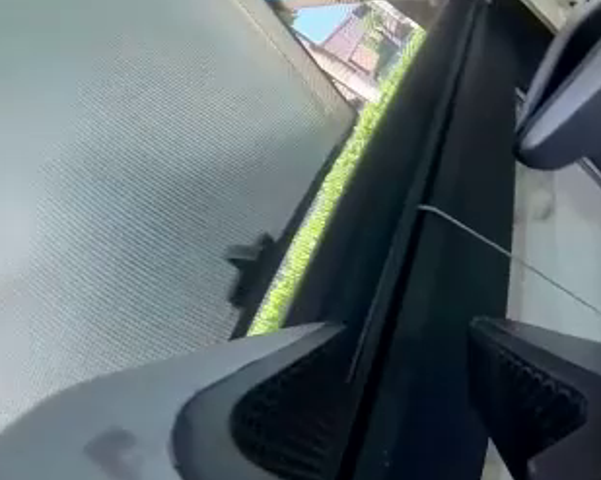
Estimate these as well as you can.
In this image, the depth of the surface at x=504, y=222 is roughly 173 mm.
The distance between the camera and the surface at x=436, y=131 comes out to 168 mm.
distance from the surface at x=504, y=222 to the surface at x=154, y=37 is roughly 551 mm
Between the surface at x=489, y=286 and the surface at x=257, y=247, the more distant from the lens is the surface at x=257, y=247.
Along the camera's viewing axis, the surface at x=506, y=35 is 264 mm out.
